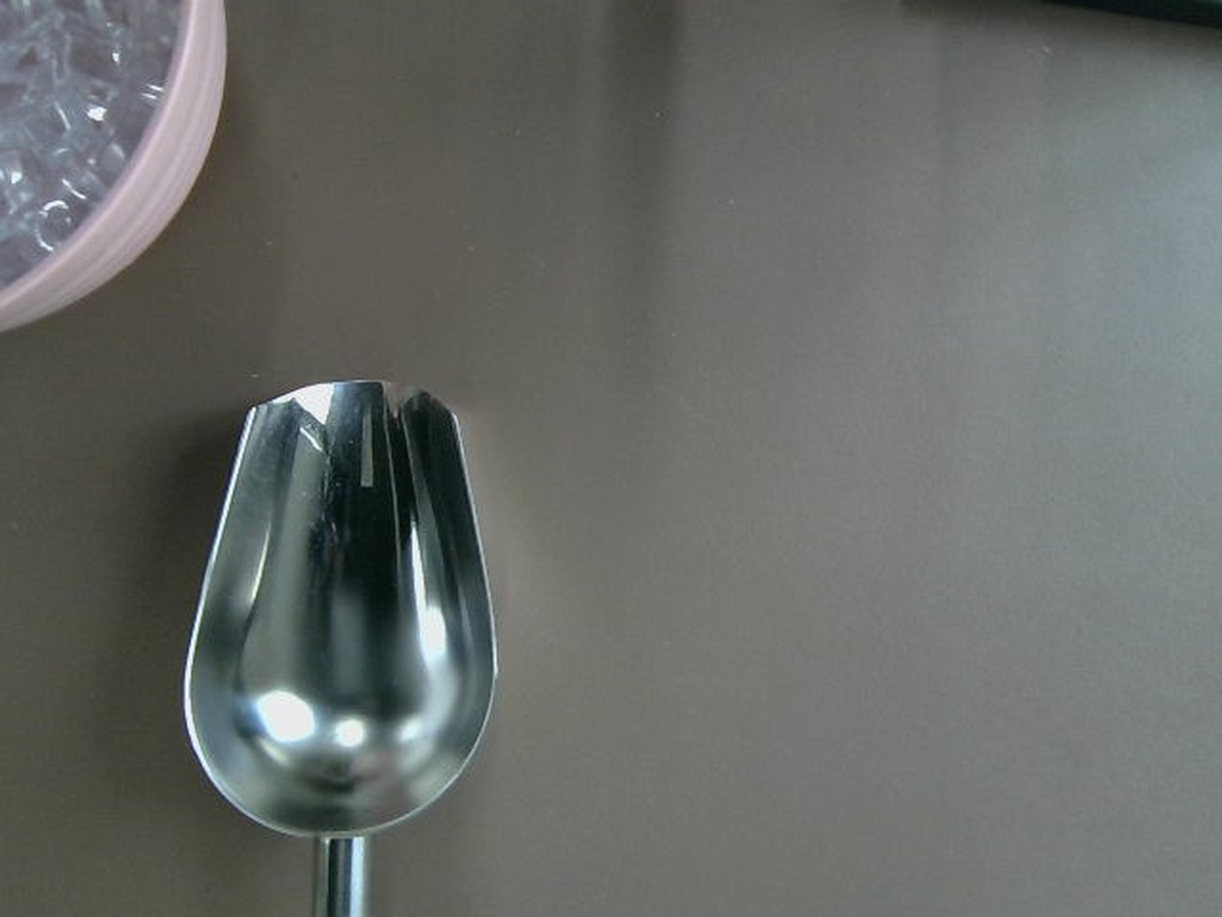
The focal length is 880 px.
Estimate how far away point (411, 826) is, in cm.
31.7
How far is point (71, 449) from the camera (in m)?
0.309
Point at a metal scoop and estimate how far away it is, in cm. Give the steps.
Location: (340, 663)
Endpoints: (306, 833), (401, 388)
Size in the image = √((401 - 306)² + (833 - 388)²) = 455 px
Real size ≈ 14.5 cm
Depth = focal length · real size / size in the image = 880 · 14.5 / 455 = 28.0 cm
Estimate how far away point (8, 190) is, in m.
0.248
